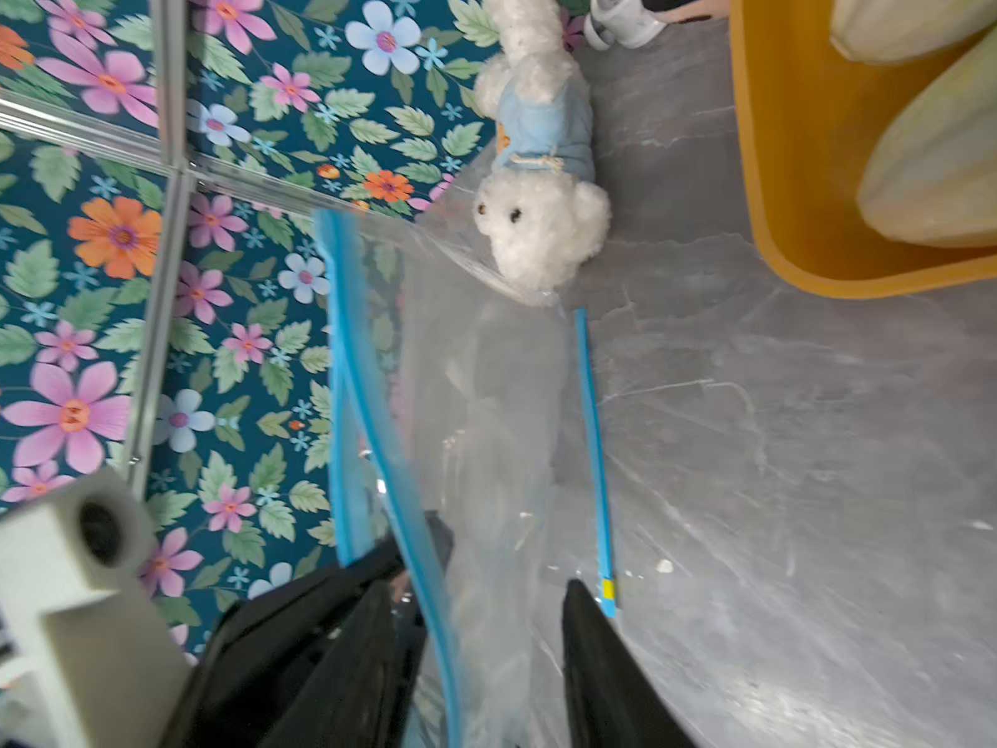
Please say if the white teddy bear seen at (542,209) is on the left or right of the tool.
Right.
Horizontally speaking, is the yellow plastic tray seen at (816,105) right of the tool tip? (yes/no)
Yes.
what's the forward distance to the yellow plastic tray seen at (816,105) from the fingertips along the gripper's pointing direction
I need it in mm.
240 mm.
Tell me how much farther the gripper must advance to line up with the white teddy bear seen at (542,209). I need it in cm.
32.9 cm.
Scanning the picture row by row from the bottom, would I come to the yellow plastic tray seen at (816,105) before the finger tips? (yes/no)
No.
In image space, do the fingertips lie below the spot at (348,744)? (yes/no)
No.
